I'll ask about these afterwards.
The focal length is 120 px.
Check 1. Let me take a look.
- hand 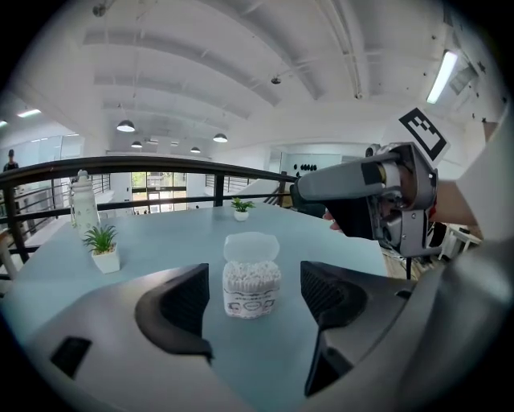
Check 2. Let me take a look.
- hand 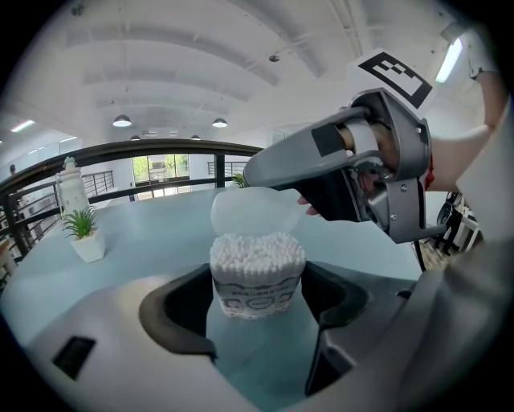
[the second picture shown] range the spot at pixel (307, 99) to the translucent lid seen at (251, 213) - 4.172 metres.
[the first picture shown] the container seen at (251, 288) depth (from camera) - 0.119 metres.
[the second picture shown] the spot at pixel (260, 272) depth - 0.088 metres.
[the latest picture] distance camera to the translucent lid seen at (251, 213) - 0.098 metres.
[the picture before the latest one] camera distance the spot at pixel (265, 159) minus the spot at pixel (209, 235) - 4.150 metres.
